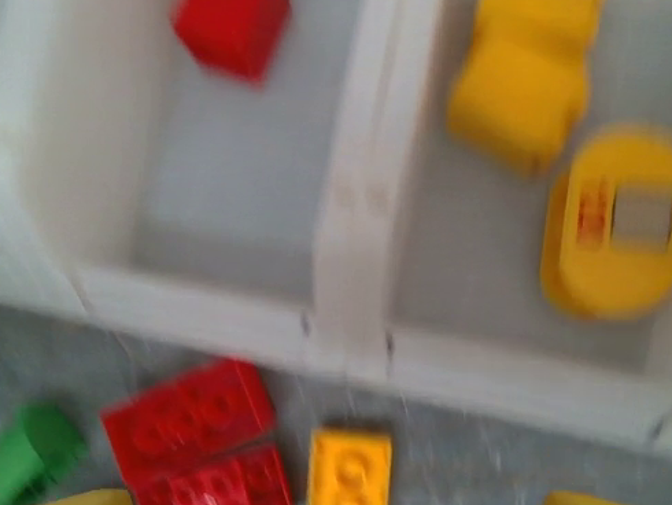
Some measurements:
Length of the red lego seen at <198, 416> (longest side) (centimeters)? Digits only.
6.7

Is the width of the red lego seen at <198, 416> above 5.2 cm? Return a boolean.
false

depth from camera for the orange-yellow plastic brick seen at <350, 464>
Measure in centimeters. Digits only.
21.2

